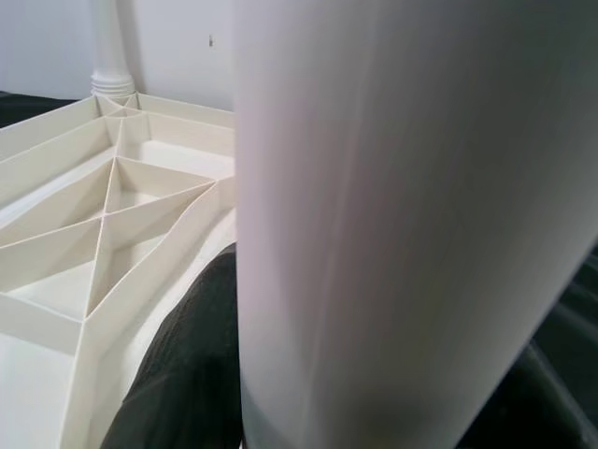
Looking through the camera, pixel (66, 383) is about 167 mm away.
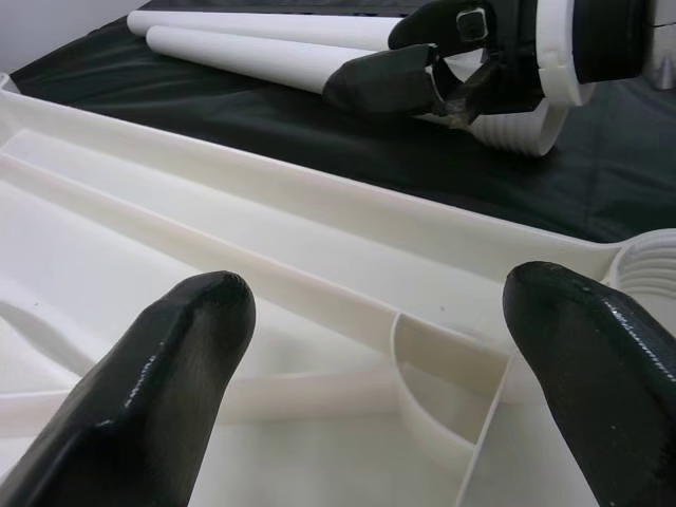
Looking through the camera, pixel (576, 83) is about 173 mm away.
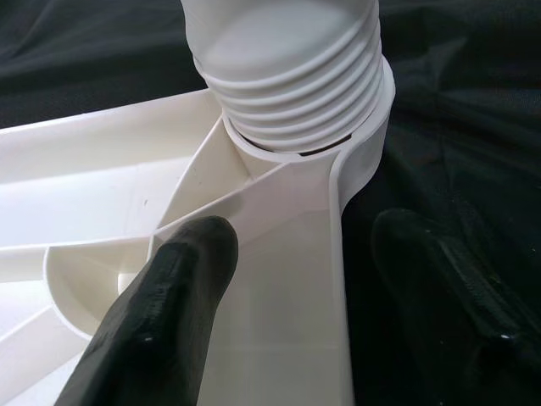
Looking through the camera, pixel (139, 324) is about 54 mm away.
